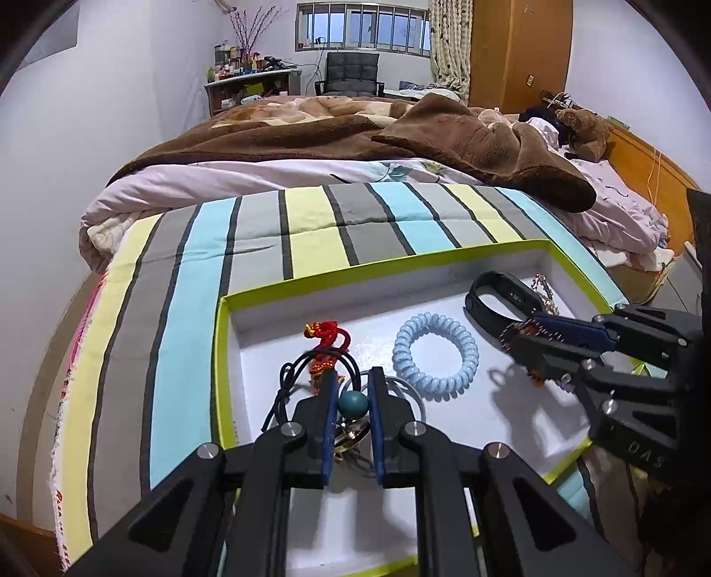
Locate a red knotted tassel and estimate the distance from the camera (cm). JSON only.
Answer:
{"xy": [327, 340], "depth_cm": 14.7}

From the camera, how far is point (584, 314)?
178 mm

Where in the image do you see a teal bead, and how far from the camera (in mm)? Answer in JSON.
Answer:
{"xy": [352, 403], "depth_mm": 105}

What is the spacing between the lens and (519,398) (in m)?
0.140

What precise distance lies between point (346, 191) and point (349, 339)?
200 mm

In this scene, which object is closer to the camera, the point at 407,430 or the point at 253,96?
the point at 407,430

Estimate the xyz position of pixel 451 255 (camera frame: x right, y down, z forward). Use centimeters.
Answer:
(7.0, -3.6, 18.1)

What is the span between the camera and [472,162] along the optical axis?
1.619 ft

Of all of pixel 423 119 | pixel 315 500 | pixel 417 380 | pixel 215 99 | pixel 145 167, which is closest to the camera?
pixel 315 500

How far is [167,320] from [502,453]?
0.212 meters

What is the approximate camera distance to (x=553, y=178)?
1.278ft

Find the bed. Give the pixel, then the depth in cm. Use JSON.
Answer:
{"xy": [356, 133], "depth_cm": 58.5}

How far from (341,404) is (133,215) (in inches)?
21.50

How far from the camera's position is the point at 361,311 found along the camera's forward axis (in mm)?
179

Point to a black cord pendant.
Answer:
[285,391]

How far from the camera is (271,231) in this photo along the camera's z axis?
0.776ft

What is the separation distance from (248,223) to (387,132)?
476 mm

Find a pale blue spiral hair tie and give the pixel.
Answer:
(436,351)

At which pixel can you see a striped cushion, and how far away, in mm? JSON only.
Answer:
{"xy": [311, 222], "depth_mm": 244}

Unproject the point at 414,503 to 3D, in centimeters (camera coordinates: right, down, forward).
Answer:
(3.1, 9.5, 10.5)

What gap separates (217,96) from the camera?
156.9 centimetres

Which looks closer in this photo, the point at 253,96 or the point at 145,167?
the point at 145,167

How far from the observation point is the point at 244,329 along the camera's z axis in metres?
0.161
